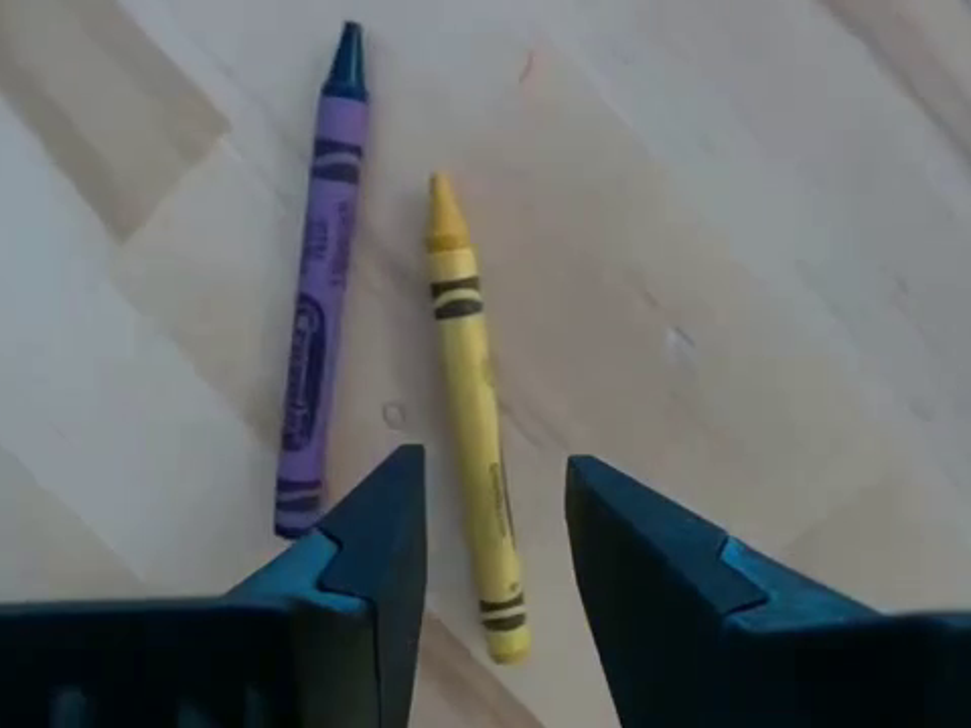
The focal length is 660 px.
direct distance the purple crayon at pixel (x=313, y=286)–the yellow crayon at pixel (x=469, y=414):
0.04 meters
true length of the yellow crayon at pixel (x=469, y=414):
0.09 meters
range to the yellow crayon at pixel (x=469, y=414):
0.12 meters
